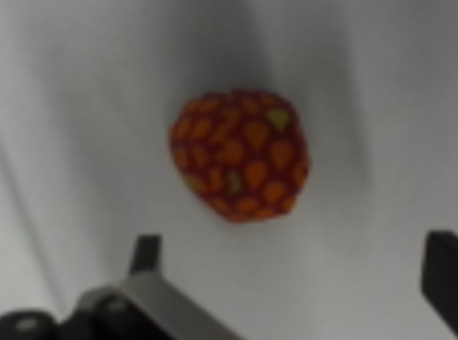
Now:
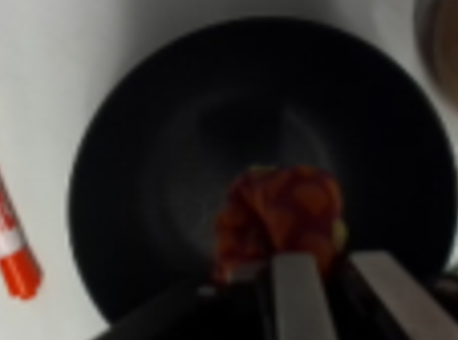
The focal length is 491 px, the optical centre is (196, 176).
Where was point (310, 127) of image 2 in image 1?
out of view
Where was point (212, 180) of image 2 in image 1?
out of view
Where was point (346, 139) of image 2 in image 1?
out of view
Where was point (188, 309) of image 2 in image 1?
on the gripper
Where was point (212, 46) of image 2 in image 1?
out of view
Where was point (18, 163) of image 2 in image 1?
out of view
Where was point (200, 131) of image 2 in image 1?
out of view
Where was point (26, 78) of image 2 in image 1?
out of view
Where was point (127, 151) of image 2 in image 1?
out of view
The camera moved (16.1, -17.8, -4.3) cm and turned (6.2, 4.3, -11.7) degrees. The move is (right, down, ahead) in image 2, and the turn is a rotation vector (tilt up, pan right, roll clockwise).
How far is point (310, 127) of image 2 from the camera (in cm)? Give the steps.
In image 1: out of view, so can't triangulate
Estimated depth ≈ 27.3 cm
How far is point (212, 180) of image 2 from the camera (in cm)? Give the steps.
In image 1: out of view, so can't triangulate
Estimated depth ≈ 27.7 cm
